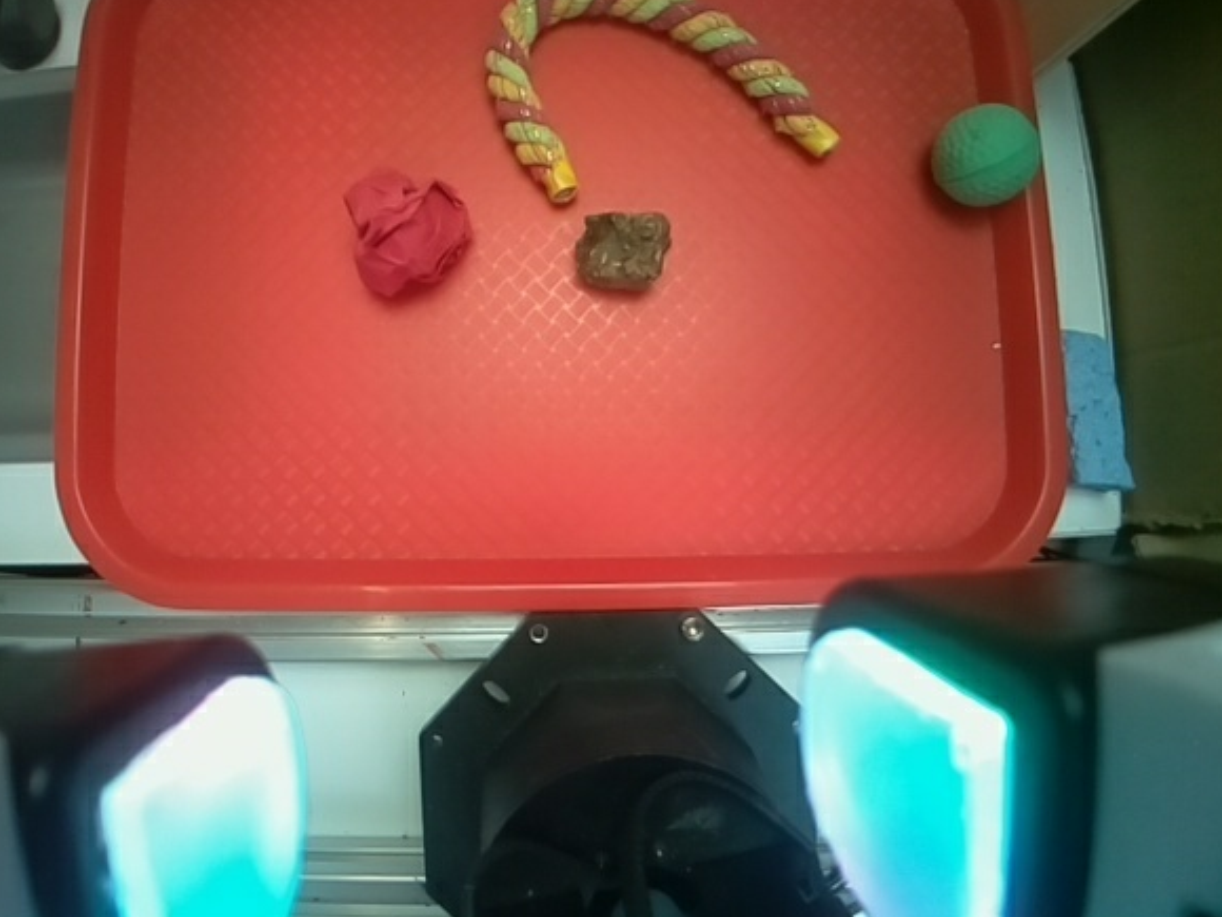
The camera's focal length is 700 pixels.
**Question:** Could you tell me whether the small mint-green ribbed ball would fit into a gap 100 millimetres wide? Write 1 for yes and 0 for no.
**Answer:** 1

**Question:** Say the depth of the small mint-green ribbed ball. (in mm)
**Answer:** 262

